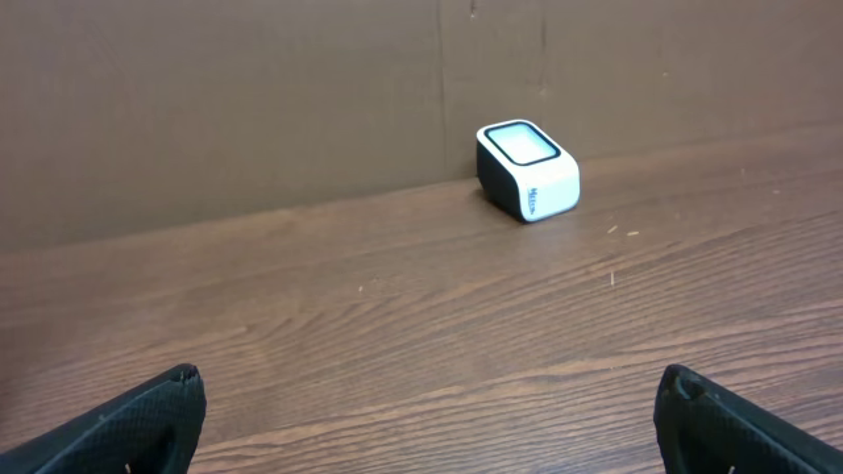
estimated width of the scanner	11.3cm
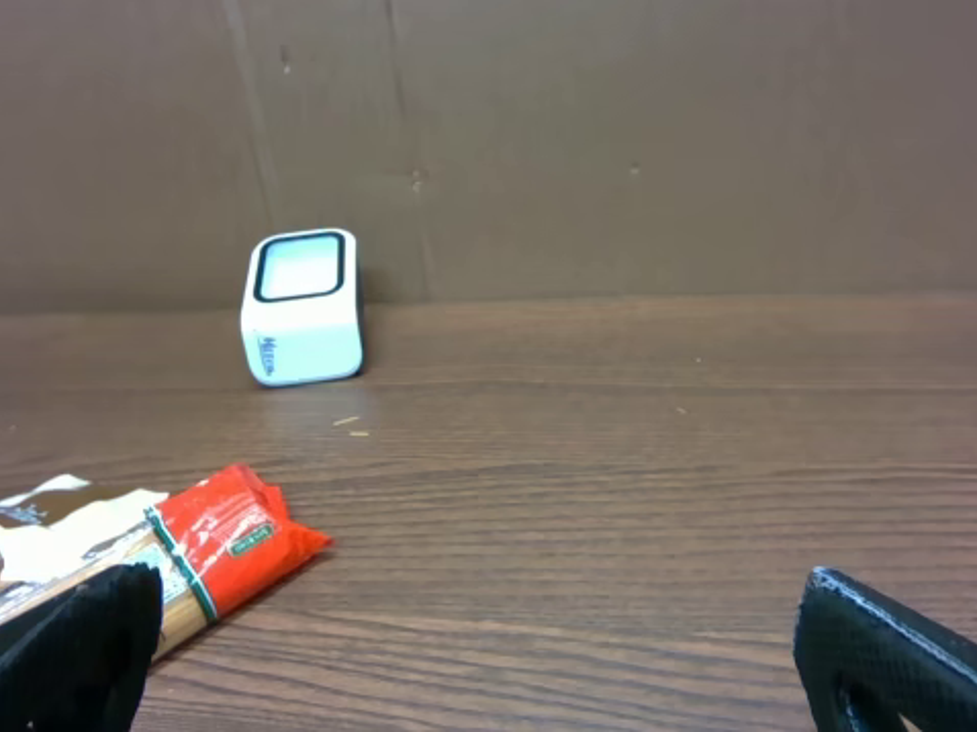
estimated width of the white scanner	9.0cm
